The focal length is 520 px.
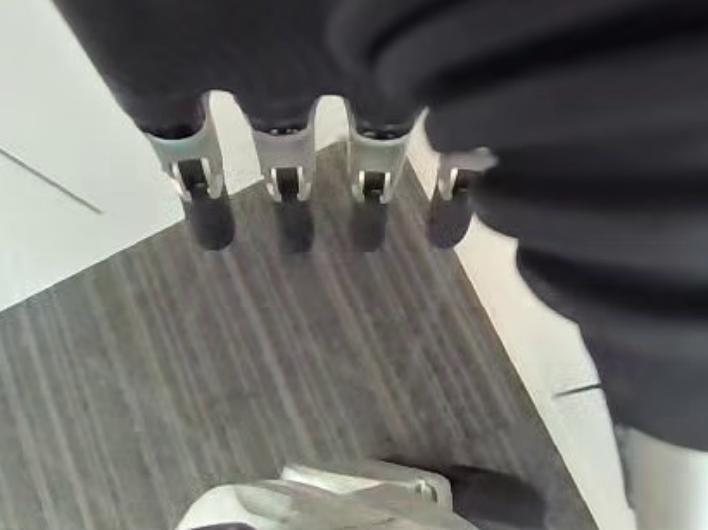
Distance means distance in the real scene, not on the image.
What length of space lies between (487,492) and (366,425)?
0.491 feet

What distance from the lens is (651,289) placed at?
64 millimetres

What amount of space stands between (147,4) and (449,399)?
0.55 m

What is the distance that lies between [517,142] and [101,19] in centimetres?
6.2

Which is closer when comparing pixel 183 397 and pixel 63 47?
pixel 63 47

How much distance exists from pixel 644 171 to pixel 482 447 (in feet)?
1.83

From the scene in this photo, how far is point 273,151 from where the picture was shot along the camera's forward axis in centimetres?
14.7

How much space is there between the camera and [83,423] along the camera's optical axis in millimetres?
653

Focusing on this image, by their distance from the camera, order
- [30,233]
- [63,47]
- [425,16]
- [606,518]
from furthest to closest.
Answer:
[30,233] → [606,518] → [63,47] → [425,16]

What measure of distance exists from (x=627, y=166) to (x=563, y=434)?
1.738ft

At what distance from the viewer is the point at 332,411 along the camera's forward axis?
59.8 cm

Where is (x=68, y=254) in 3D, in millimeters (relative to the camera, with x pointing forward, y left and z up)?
(678, 359, 12)

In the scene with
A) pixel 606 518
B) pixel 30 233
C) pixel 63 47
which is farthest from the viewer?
pixel 30 233

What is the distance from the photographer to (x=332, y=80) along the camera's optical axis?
0.09 metres

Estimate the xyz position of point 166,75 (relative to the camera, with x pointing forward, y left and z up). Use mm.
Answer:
(93, 32, 32)

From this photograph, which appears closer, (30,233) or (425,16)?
(425,16)

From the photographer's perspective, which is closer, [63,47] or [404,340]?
[63,47]

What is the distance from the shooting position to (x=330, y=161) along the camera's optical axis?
66.6 cm

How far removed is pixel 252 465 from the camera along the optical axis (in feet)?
1.98

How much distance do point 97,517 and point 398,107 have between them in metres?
0.71

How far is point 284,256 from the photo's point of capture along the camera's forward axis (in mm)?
649

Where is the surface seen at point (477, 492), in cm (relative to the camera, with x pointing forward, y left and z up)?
(54.8, -13.5, -24.7)

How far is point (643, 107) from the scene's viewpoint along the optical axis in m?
0.06
